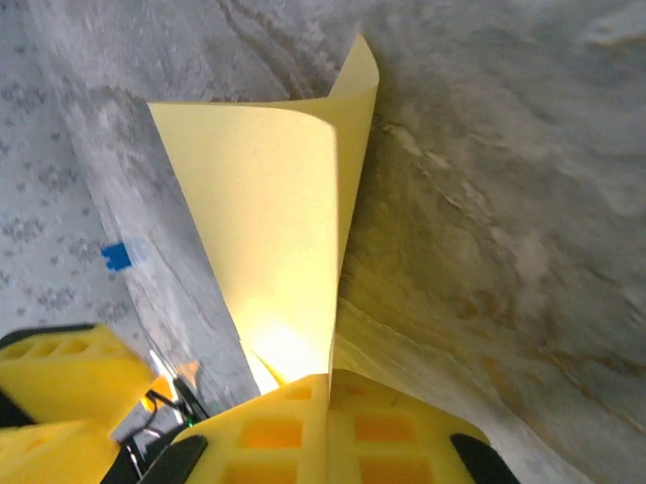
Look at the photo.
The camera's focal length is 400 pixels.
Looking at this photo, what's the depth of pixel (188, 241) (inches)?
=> 9.3
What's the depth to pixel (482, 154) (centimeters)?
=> 6.7
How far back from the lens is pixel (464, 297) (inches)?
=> 3.2
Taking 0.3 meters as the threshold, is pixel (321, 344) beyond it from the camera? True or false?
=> False
